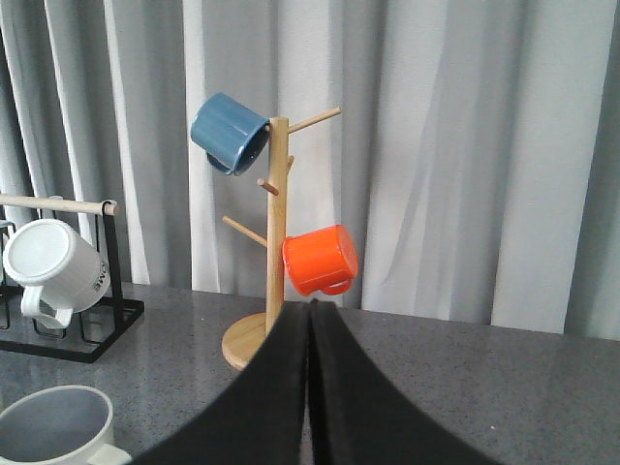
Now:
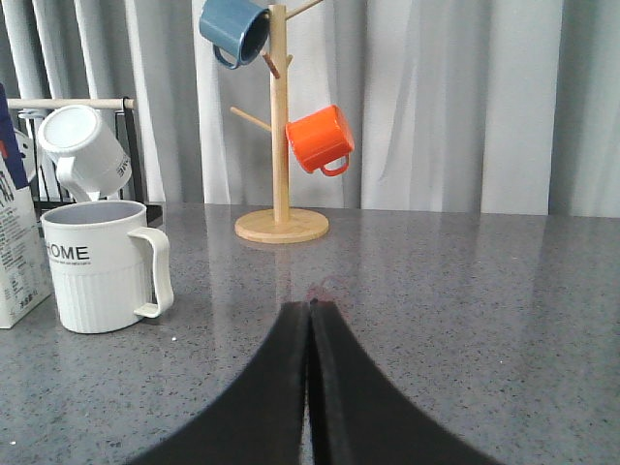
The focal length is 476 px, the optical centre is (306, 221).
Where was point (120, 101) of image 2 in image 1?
[100, 206]
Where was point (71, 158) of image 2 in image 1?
[38, 287]
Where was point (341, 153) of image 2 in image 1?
[342, 279]
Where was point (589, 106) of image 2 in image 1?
[617, 228]
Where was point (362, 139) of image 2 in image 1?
[366, 240]
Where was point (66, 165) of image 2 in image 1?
[32, 294]
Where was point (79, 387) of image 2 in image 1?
out of view
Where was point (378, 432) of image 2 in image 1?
on the gripper
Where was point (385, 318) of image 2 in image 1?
out of view
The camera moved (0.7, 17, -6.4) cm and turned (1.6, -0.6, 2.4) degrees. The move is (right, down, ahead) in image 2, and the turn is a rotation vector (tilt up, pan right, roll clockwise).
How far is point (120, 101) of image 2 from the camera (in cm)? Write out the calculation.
Match in image 1: (100, 206)
Lens distortion: small
With the camera's turn undone = (100, 206) rotated by (-1.6, 0.6, -2.4) degrees = (106, 228)
Disparity in y = 228 - 101 = 127 px
Pixels from centre = 228 - 221 = 7 px
Depth = (focal length · move down - pixels from centre · move ahead) / disparity = (476 · 17 - 7 · (-6.4)) / 127 = (8092 - (-44.8)) / 127 = 8136.8 / 127 = 64.1 cm
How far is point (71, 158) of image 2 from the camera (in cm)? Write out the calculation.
Match in image 1: (38, 287)
Lens distortion: small
With the camera's turn undone = (38, 287) rotated by (-1.6, 0.6, -2.4) degrees = (47, 311)
Disparity in y = 311 - 158 = 153 px
Pixels from centre = 311 - 221 = 90 px
Depth = (focal length · move down - pixels from centre · move ahead) / disparity = (476 · 17 - 90 · (-6.4)) / 153 = (8092 - (-576)) / 153 = 8668 / 153 = 56.7 cm
